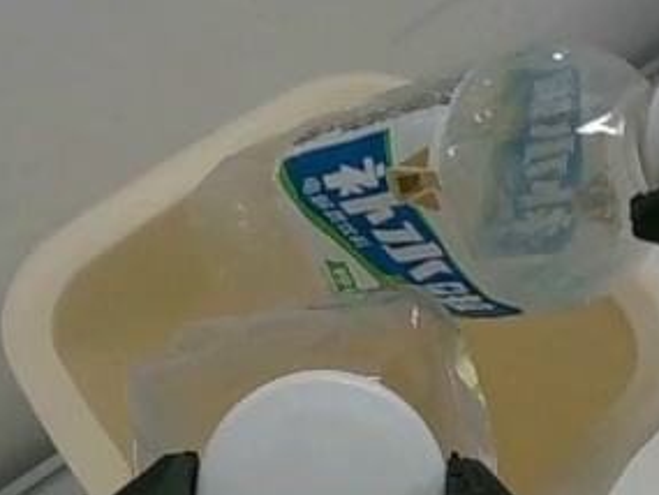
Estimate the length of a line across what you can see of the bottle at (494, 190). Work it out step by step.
Real size ≈ 5.9 cm
Opposite edges: (459, 75), (531, 312)
Size in pixels = sqrt((531 - 459)^2 + (312 - 75)^2) = 248 px
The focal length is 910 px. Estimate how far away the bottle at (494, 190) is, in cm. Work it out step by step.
Depth = focal length * real size / size in pixels = 910 * 5.9 / 248 = 21.6 cm
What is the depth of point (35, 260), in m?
0.338
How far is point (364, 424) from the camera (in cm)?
14.1
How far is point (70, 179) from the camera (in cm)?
49.7
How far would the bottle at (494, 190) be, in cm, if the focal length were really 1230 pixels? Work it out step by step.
Depth = focal length * real size / size in pixels = 1230 * 5.9 / 248 = 29.3 cm
